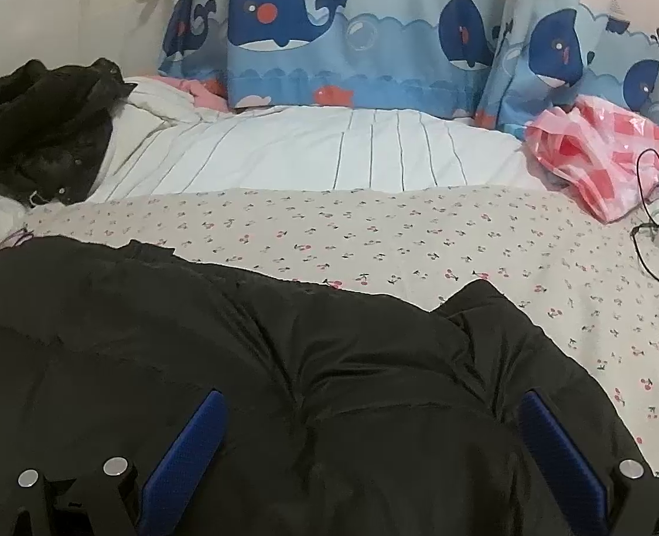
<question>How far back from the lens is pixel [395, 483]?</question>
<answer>4.2 inches</answer>
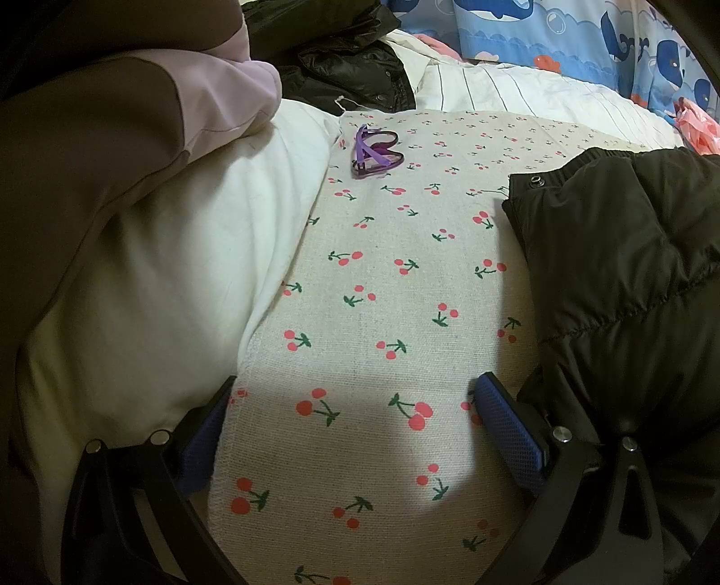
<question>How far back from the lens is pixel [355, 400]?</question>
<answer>3.7 inches</answer>
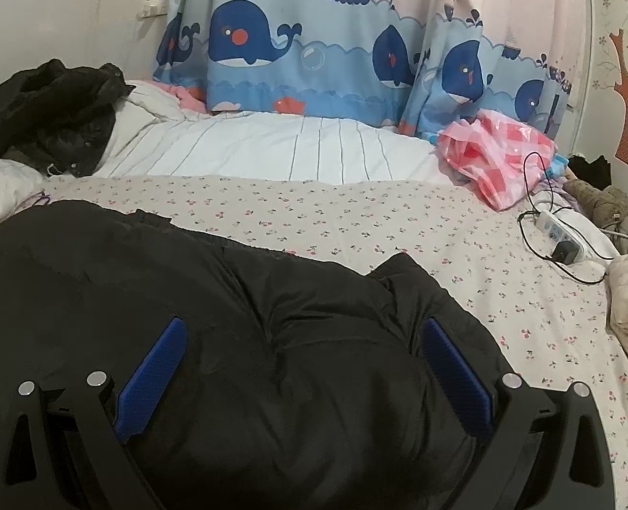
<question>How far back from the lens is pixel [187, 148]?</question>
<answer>23.8 inches</answer>
